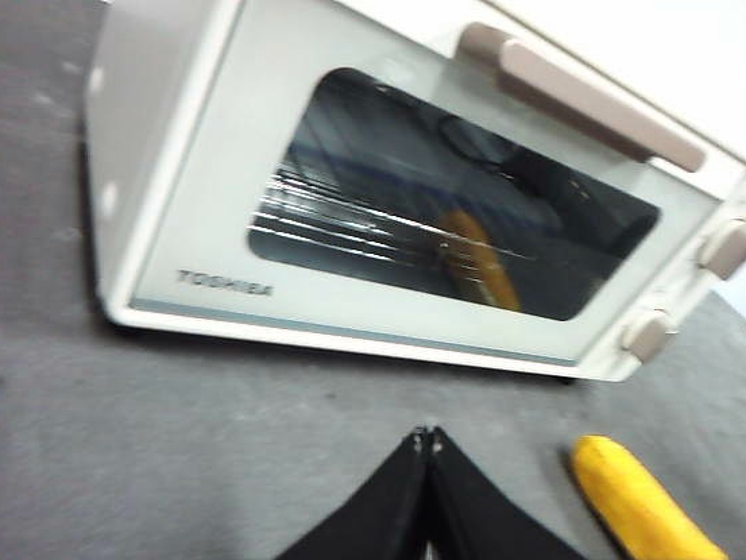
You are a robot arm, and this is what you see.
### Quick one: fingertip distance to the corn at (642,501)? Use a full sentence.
From the end effector fingertips to the corn at (642,501) it is 264mm.

